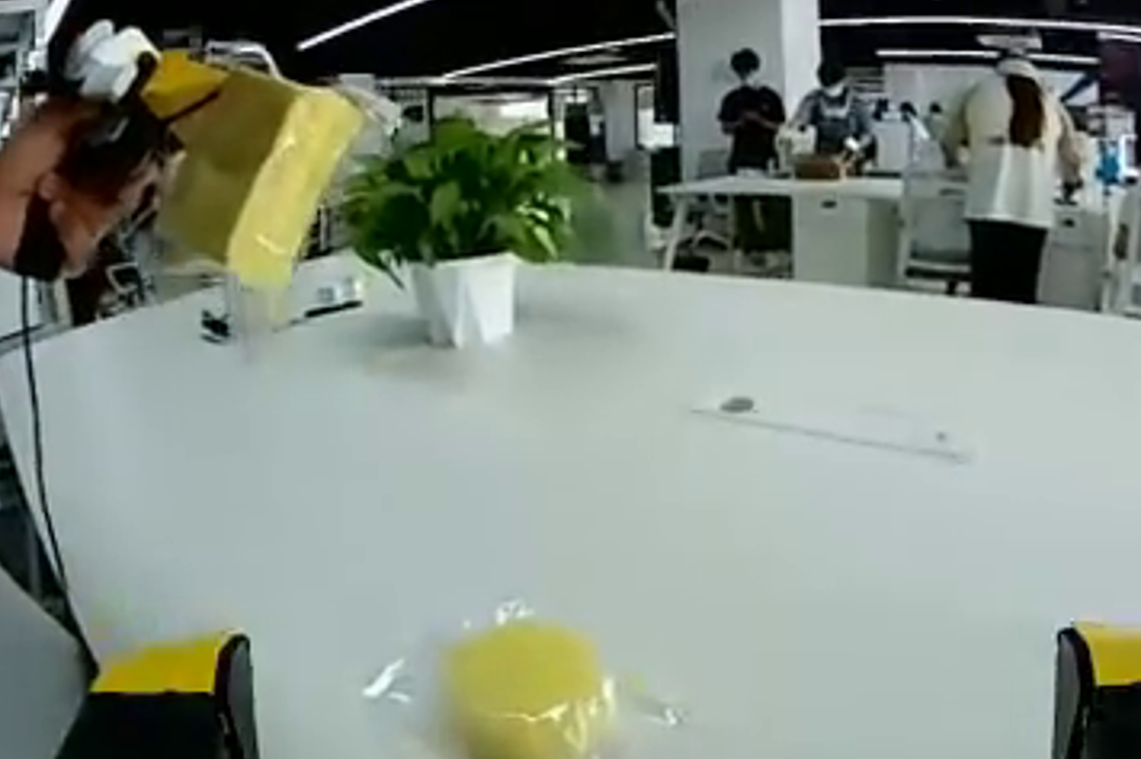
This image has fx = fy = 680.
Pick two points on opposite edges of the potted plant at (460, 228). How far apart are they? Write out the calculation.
Physical span: about 27.3 cm
Endpoints: (409, 274), (555, 145)
Apparent span = sqrt((555 - 409)^2 + (274 - 145)^2) = 195 px
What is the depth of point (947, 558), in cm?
41.5
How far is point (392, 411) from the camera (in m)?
0.72
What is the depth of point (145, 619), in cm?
35.0
